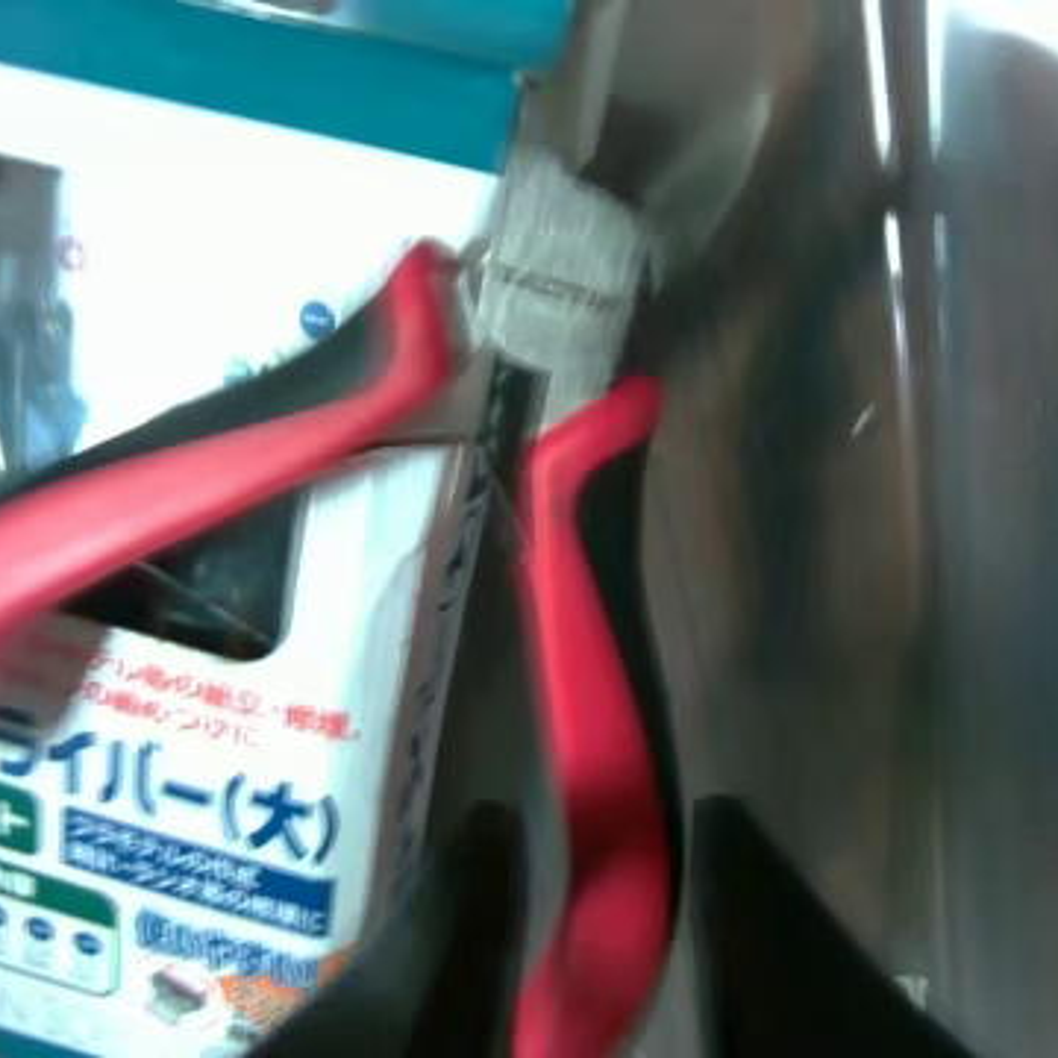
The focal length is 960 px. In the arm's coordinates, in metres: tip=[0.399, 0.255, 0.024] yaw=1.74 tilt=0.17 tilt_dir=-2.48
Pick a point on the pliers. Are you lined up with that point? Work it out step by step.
Pliers: pixel (218, 456)
Where the gripper would land: (614, 699)
Offset right in the image ≈ -0.037 m
Offset up in the image ≈ 0.041 m
Image right, in the arm's axes = (cos(yaw), sin(yaw)) = (cos(1.74), sin(1.74)) = (-0.168, 0.986)
Image up, in the arm's axes = (-sin(yaw), cos(yaw)) = (-0.986, -0.168)
Move = offset right × image right + offset up × image up = -0.037 × (-0.168, 0.986) + 0.041 × (-0.986, -0.168) = (-0.034, -0.043) m
Target = tip + move = (0.399, 0.255) + (-0.034, -0.043) = (0.365, 0.212) m
Length of the move = √((-0.034)² + (-0.043)²) = 0.055 m
Lined up (within 0.02 m)? 0.055 ≥ 0.02, so no
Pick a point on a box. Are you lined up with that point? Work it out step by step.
Box: pixel (101, 192)
Where the gripper would land: (614, 699)
Offset right in the image ≈ -0.048 m
Offset up in the image ≈ 0.065 m
Image right, in the arm's axes = (cos(yaw), sin(yaw)) = (cos(1.74), sin(1.74)) = (-0.168, 0.986)
Image up, in the arm's axes = (-sin(yaw), cos(yaw)) = (-0.986, -0.168)
Move = offset right × image right + offset up × image up = -0.048 × (-0.168, 0.986) + 0.065 × (-0.986, -0.168) = (-0.056, -0.058) m
Target = tip + move = (0.399, 0.255) + (-0.056, -0.058) = (0.343, 0.197) m
Length of the move = √((-0.056)² + (-0.058)²) = 0.081 m
Lined up (within 0.02 m)? 0.081 ≥ 0.02, so no
